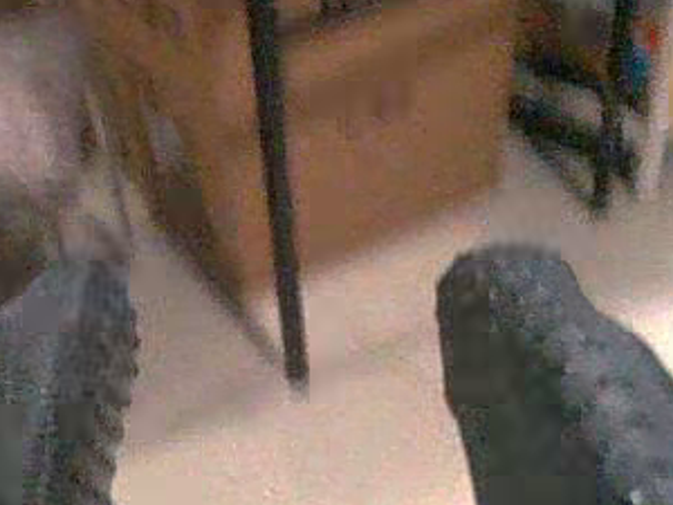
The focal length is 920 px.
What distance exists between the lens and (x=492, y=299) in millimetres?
91

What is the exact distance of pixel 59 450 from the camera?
66 millimetres

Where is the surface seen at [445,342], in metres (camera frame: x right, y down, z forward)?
(0.011, 0.010, 0.101)

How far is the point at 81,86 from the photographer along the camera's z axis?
3.410 feet

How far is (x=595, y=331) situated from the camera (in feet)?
0.258

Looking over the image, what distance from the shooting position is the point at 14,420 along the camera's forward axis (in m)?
0.068

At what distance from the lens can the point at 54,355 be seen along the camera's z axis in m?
0.074

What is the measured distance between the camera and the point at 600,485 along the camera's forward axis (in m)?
0.068

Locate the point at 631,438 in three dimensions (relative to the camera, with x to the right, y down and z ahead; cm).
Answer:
(2.0, 1.3, 6.8)

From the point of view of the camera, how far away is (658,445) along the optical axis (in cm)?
6.7

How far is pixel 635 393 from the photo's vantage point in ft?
0.233
